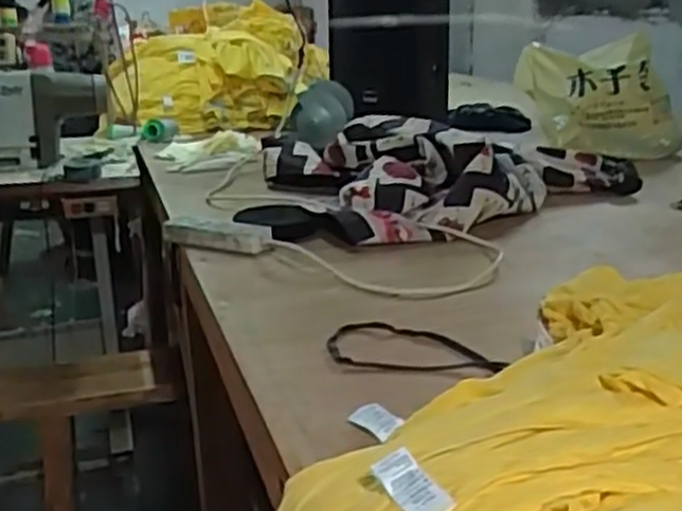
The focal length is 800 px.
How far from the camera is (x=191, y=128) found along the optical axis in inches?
86.55

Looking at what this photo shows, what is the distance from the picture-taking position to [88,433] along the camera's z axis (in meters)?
2.14

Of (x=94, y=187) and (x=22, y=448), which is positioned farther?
(x=22, y=448)

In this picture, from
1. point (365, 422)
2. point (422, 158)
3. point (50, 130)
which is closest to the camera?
point (365, 422)

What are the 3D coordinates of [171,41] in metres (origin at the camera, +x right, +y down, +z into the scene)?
(-0.488, -0.620, 2.307)

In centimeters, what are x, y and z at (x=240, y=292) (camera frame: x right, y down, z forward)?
(-12.8, 4.6, 106.2)

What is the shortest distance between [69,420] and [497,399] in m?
1.17

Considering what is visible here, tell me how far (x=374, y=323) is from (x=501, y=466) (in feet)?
1.33

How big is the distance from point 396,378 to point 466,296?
24.5 centimetres

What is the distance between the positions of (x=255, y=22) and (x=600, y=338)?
174.5 centimetres

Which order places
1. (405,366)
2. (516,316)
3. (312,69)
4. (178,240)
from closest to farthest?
(405,366) < (516,316) < (178,240) < (312,69)

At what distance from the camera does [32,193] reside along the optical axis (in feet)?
5.56

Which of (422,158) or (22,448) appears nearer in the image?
(422,158)

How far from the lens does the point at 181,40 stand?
2.23m

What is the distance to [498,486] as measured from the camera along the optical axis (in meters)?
0.51

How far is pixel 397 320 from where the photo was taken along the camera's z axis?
37.01 inches

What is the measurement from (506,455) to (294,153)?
1104 millimetres

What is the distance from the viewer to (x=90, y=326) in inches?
85.51

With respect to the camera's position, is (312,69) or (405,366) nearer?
(405,366)

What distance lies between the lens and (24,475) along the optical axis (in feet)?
6.27

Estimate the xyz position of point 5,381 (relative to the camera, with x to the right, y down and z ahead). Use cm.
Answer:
(-64.9, 24.1, 164.8)

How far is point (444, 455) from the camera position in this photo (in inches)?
22.10

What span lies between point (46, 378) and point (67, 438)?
0.13 metres
